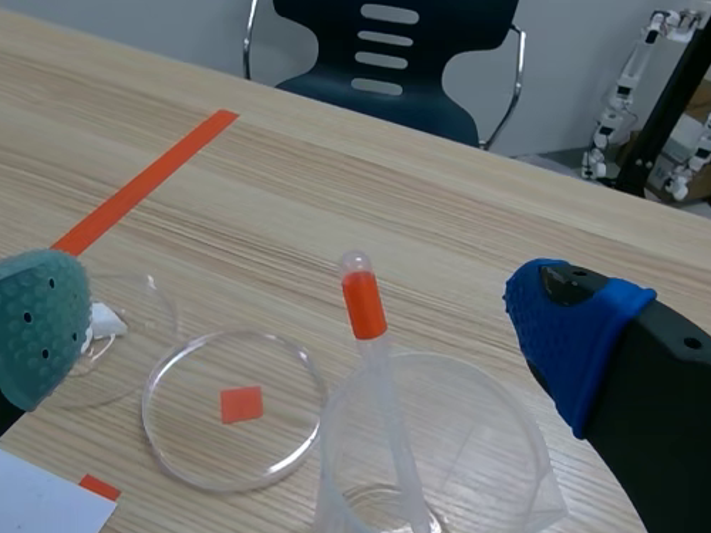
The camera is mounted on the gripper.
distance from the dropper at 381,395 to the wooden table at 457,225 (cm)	23.7
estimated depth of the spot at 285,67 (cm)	125.5
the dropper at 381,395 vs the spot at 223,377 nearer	dropper at 381,395
